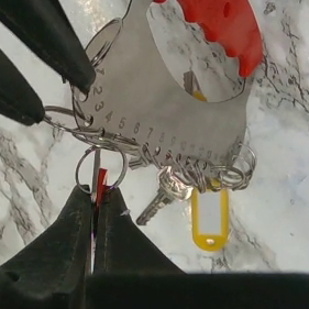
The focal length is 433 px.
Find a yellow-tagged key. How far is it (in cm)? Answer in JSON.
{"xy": [208, 230], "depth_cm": 27.7}
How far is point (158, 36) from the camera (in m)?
0.257
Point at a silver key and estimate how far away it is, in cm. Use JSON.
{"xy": [156, 200], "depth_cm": 28.2}
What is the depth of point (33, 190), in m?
0.312
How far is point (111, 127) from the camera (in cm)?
14.8
